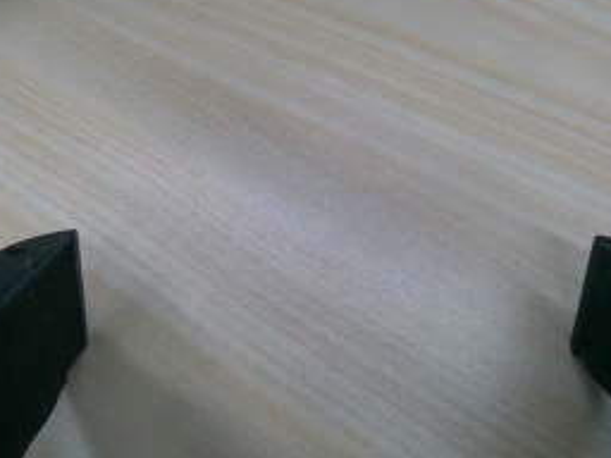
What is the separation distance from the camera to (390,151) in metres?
0.119

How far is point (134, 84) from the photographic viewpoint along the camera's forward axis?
124 millimetres

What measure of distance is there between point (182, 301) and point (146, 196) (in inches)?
1.01

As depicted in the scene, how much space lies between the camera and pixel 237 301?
102mm

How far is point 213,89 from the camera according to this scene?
124 mm

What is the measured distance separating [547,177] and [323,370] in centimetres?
6.6

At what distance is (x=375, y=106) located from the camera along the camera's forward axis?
0.125m

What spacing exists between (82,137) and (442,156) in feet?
0.273

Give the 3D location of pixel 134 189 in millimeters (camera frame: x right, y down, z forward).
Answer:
(-38, -9, 112)

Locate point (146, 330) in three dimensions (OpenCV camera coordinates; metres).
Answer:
(-0.031, 0.020, 0.099)

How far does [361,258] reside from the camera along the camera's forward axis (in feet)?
0.353

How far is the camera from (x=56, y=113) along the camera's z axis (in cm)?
11.9

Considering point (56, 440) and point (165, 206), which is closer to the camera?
point (56, 440)

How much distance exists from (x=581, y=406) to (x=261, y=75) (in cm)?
9.8

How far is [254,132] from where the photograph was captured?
0.392ft

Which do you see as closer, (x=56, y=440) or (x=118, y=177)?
(x=56, y=440)

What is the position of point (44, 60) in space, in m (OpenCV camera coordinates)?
(-0.066, -0.043, 0.126)

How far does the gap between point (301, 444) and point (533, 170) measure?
0.254 feet

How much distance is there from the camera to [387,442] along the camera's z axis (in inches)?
3.66

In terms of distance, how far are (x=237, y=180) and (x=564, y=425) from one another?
3.10 inches
